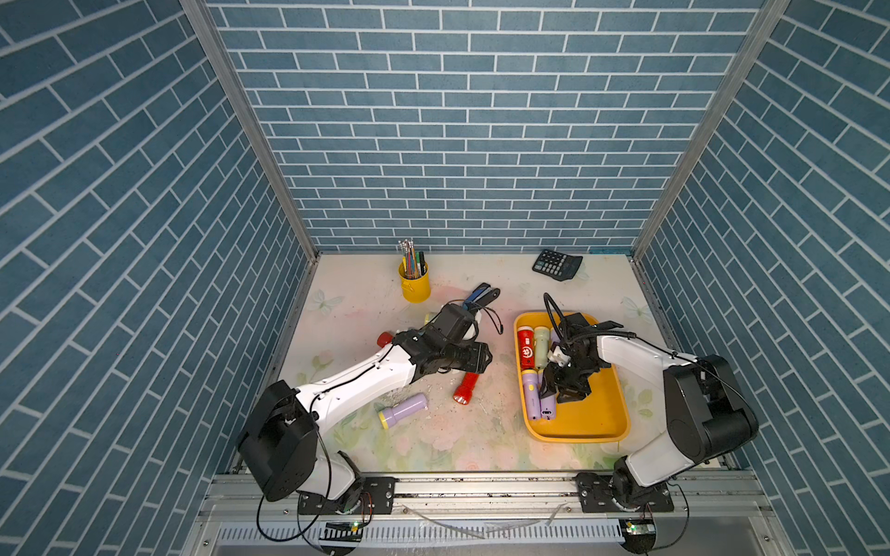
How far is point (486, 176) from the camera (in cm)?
104.7
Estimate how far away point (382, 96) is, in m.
0.867
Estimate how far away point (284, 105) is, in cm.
88.4
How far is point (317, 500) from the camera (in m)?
0.741
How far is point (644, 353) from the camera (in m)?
0.567
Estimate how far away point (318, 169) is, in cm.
102.6
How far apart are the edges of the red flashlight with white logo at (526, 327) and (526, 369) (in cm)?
12.4
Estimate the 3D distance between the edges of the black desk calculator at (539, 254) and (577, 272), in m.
0.145
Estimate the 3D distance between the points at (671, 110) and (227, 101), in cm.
113.2
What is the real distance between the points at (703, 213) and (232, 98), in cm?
126.9
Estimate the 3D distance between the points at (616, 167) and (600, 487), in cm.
86.0
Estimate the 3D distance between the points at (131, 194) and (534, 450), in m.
0.952
